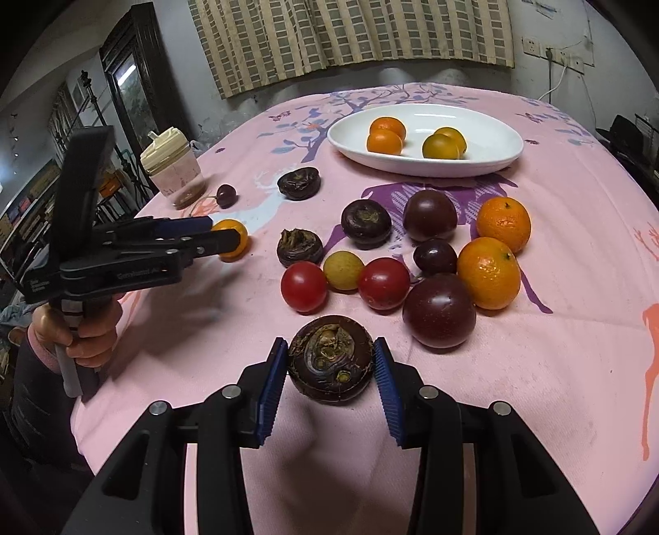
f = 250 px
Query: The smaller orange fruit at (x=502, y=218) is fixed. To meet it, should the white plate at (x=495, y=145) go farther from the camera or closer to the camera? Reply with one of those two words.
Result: closer
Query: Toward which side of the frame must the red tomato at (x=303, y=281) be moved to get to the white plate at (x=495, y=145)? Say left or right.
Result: right
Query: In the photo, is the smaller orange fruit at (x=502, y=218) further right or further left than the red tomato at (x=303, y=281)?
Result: right
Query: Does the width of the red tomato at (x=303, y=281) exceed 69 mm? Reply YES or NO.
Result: NO
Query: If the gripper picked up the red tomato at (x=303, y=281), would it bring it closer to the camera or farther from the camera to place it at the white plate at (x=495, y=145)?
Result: farther
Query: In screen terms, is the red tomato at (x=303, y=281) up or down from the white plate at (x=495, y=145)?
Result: down
